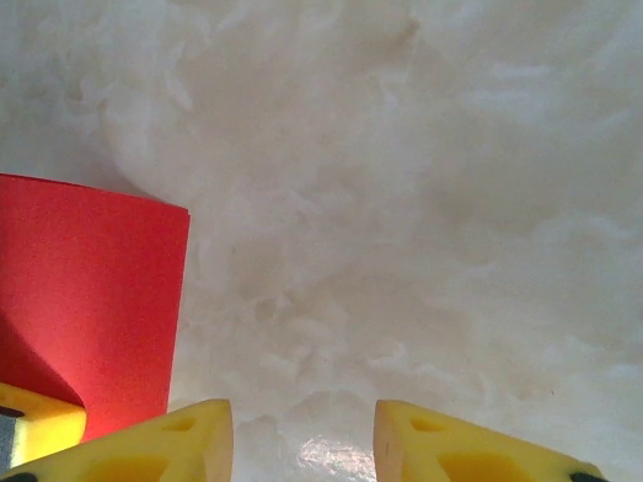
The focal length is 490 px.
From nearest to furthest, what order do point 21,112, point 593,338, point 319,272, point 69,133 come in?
point 593,338, point 319,272, point 69,133, point 21,112

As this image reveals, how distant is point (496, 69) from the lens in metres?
0.120

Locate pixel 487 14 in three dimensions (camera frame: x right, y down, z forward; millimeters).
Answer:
(41, -56, 120)

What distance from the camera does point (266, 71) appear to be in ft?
0.512

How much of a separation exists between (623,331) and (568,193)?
0.033 m

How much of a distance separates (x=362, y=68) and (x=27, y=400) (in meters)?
0.157

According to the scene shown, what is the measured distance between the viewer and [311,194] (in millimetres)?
150

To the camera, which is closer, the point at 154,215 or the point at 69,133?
the point at 154,215

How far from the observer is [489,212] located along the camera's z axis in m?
0.123

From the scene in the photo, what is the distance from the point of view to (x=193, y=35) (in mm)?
172

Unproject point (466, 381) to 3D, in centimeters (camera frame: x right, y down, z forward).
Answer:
(3.8, 3.7, 12.8)

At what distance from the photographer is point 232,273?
0.169m

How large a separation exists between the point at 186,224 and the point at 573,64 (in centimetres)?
13.2

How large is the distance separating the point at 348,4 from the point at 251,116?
46mm

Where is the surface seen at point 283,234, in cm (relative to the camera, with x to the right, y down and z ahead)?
(-1.2, -0.2, 15.6)

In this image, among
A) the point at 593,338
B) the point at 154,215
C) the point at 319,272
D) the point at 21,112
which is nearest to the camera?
the point at 593,338

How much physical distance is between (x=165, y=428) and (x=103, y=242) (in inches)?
4.29

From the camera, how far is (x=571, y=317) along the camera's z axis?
115 millimetres

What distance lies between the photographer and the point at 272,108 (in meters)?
0.156

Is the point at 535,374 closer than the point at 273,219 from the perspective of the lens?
Yes

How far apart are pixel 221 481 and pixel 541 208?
92 mm

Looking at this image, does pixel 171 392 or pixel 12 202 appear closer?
pixel 12 202

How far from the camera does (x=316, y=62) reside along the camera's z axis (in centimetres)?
14.6
